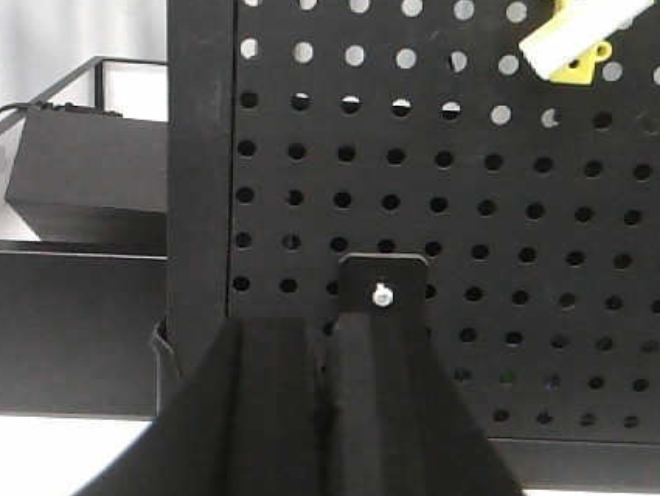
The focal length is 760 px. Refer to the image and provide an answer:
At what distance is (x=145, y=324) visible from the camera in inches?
11.69

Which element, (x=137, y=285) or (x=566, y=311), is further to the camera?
(x=137, y=285)

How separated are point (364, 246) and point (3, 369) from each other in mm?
154

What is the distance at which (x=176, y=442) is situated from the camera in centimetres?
7.9

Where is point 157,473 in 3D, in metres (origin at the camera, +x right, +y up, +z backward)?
(-0.016, -0.021, -0.074)

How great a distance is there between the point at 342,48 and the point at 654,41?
9.4 cm

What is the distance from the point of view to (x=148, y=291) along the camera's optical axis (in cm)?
29.1

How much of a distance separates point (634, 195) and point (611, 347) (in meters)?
0.056

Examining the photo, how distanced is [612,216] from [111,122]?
0.194 metres

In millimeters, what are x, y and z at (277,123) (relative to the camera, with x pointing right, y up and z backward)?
(-16, 39, -235)

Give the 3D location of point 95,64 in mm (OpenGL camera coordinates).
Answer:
(-199, 155, -637)

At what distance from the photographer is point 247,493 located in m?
0.074

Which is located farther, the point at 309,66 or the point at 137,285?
the point at 137,285

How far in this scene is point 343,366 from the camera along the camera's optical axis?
93mm

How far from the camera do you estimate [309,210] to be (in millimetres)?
248

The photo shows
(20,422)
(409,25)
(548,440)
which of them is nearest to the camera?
(409,25)

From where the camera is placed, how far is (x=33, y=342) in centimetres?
29.9

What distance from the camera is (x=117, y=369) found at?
305 millimetres

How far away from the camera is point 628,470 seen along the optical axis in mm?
292

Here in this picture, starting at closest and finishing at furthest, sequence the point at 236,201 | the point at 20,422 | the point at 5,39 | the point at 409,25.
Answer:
the point at 409,25 → the point at 236,201 → the point at 20,422 → the point at 5,39

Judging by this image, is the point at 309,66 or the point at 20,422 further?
the point at 20,422

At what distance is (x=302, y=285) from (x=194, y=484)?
0.614ft

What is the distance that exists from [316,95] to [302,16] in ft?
0.080
